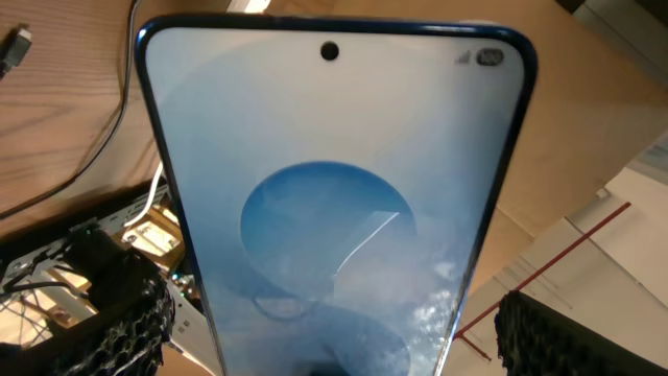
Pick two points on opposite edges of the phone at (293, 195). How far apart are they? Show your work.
Physical span ≈ 7.6 cm
Endpoints: (172, 195), (497, 195)
Apparent span = 497 - 172 = 325 px
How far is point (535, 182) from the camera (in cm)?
83.6
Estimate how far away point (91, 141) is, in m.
0.416
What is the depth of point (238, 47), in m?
0.064
